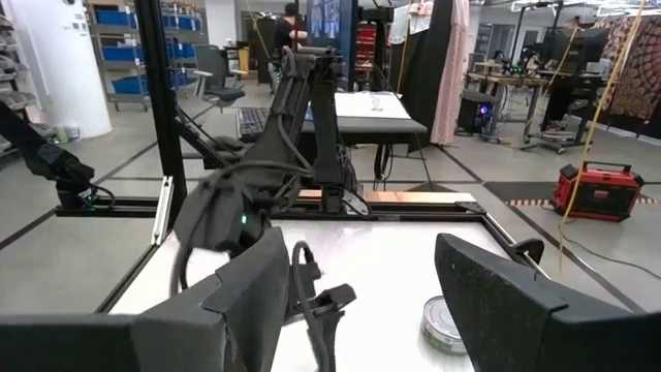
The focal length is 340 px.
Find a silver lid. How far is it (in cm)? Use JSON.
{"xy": [437, 311], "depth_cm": 50.1}
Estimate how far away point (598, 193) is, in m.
2.582
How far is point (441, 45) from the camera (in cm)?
344.6
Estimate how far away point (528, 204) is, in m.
2.926
